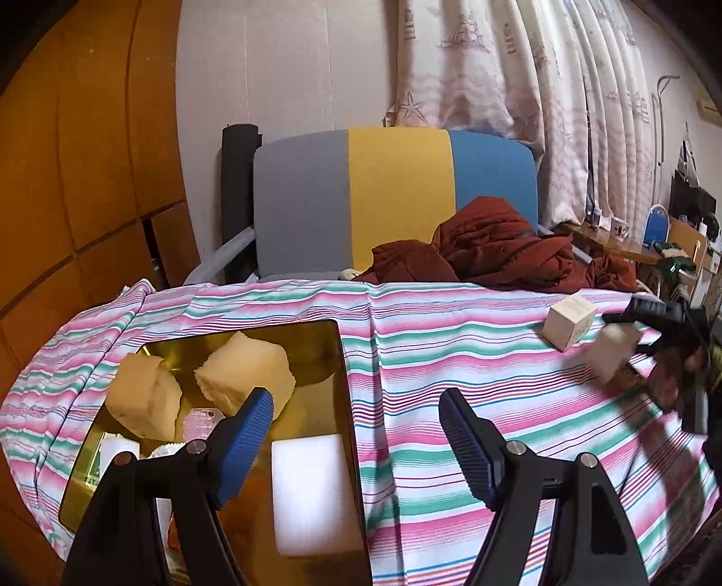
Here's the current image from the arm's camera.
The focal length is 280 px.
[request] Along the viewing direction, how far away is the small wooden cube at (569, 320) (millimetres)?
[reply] 294
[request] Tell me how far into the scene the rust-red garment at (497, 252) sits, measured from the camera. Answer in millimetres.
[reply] 438
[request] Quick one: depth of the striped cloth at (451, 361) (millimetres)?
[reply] 299
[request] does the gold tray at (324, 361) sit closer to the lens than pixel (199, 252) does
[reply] Yes.
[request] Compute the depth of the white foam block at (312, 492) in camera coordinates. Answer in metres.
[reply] 0.165
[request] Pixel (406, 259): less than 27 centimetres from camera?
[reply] No.
